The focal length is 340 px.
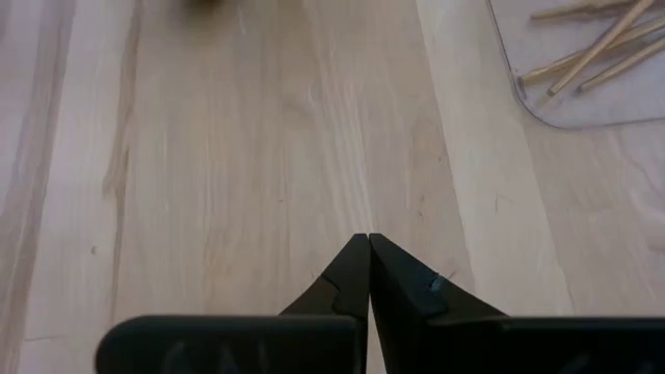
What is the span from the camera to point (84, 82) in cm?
21.2

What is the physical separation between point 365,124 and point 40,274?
198 millimetres

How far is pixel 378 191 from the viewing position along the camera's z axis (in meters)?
0.186

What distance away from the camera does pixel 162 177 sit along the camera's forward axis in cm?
19.3

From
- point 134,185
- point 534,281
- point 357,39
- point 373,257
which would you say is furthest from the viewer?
point 357,39

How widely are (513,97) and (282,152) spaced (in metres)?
0.142

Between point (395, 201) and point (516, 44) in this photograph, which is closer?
point (395, 201)

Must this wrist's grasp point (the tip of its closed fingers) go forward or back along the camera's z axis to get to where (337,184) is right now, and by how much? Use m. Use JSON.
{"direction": "forward", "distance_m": 0.079}

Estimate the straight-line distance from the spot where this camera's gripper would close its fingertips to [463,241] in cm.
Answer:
9.0

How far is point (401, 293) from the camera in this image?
0.069m

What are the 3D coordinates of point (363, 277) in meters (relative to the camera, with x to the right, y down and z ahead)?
(0.006, 0.019, 0.073)

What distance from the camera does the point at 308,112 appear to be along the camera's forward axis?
20.2 centimetres

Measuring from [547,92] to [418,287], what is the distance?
0.622 ft

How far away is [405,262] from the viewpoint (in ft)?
0.269

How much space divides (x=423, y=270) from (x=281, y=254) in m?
0.114

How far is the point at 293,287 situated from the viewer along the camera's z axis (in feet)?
0.569

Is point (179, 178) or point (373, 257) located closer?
point (373, 257)

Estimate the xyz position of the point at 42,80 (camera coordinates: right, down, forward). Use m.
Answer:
(-0.187, -0.070, 0.214)

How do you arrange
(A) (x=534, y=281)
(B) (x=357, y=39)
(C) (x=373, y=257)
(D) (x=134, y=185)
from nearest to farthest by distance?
1. (C) (x=373, y=257)
2. (A) (x=534, y=281)
3. (D) (x=134, y=185)
4. (B) (x=357, y=39)

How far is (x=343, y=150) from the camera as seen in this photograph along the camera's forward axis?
0.194 meters

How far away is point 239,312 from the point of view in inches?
6.73

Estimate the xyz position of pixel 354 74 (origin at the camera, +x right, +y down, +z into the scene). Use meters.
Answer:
(0.013, -0.071, 0.208)

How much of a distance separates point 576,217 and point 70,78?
12.37 inches

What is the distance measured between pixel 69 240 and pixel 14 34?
15.4 centimetres

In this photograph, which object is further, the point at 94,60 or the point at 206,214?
the point at 94,60

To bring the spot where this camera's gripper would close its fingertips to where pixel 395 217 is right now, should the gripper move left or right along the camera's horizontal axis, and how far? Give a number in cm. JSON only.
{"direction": "right", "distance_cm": 2.3}

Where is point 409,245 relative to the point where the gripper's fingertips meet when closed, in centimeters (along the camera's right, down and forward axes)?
(3.0, 1.2, 6.8)
